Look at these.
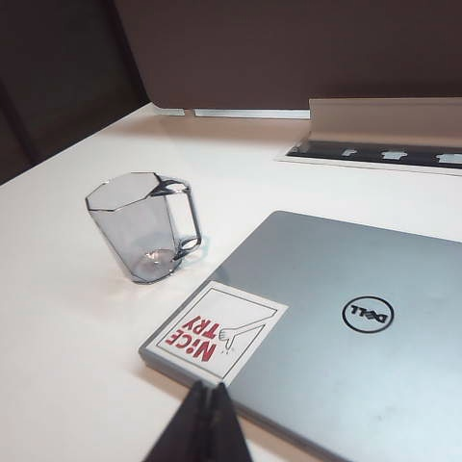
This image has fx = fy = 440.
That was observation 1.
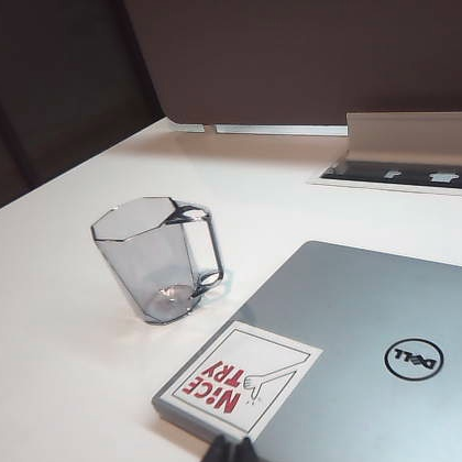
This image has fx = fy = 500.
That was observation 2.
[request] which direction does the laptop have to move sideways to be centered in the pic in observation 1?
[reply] left
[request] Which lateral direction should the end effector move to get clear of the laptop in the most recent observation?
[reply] left
